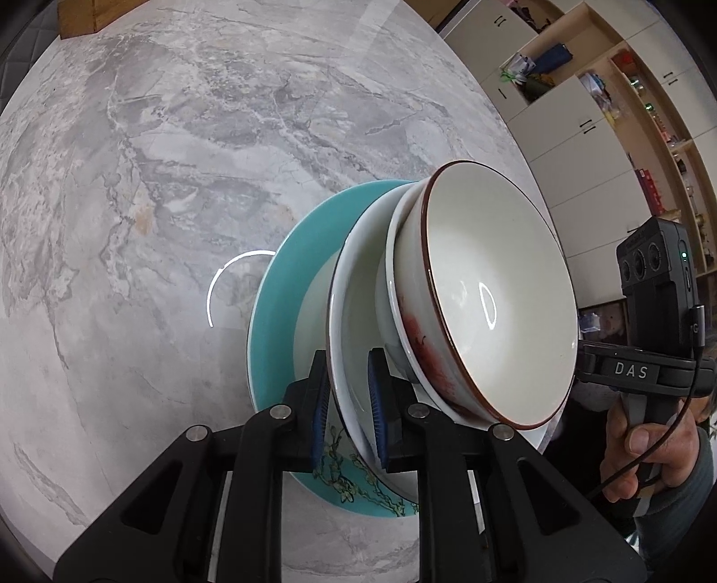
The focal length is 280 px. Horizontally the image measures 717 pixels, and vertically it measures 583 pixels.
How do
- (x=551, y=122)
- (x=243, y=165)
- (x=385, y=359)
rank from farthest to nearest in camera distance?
(x=551, y=122) → (x=243, y=165) → (x=385, y=359)

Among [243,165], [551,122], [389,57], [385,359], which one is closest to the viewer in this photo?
[385,359]

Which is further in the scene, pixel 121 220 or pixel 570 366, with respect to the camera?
pixel 121 220

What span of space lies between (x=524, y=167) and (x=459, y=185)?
372 millimetres

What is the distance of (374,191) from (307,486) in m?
0.158

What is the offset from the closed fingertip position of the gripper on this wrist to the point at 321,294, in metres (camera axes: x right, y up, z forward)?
(-0.014, 0.031, 0.005)

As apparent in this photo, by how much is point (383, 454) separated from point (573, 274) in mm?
2555

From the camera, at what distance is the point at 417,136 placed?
0.253 metres

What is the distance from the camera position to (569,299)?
0.384 ft

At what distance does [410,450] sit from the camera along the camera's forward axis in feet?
0.213

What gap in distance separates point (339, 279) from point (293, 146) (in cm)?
15.0

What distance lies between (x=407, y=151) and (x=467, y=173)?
0.153 meters

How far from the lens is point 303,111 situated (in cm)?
20.4

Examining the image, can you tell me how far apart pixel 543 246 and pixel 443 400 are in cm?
10.3

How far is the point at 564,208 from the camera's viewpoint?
1721mm

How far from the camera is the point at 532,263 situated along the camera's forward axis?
0.129 metres

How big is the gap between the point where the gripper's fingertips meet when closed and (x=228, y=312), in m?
0.077

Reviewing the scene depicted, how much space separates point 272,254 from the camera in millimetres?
170

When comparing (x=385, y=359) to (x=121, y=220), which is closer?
(x=385, y=359)

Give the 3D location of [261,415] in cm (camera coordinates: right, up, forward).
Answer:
(-2.6, -3.8, 7.3)

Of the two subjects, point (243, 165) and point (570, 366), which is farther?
point (243, 165)

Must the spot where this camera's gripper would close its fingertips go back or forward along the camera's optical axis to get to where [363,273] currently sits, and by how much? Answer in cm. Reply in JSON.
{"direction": "back", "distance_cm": 2.6}

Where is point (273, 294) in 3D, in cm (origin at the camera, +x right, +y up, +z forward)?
(-3.4, -0.3, 12.0)

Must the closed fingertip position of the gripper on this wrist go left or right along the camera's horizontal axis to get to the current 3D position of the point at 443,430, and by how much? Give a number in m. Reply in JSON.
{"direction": "right", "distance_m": 0.026}

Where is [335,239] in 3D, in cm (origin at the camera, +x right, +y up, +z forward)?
(-0.7, 2.4, 13.9)

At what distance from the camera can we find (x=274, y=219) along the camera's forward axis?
0.574 feet

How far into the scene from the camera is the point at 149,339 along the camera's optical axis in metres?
0.128
